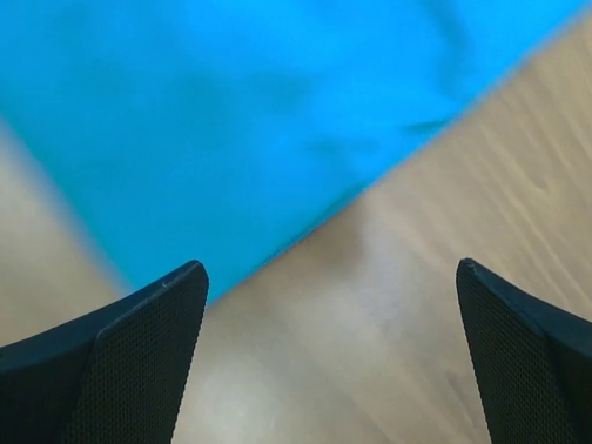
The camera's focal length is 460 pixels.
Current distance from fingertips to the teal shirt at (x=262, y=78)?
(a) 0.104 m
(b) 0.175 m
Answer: (a)
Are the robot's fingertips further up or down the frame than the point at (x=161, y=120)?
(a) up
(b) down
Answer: (b)
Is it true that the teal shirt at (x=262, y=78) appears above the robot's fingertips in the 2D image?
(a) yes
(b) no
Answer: (a)
